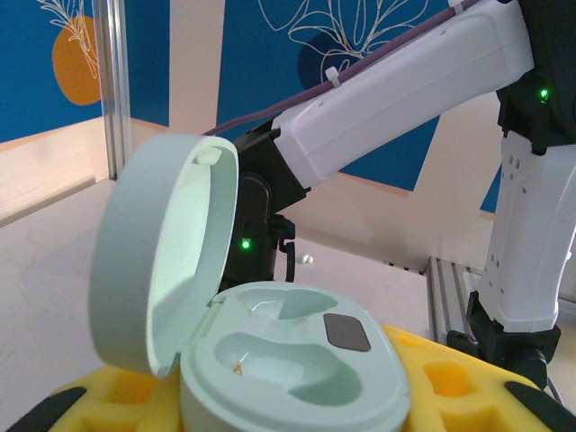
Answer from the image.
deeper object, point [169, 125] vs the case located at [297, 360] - point [169, 125]
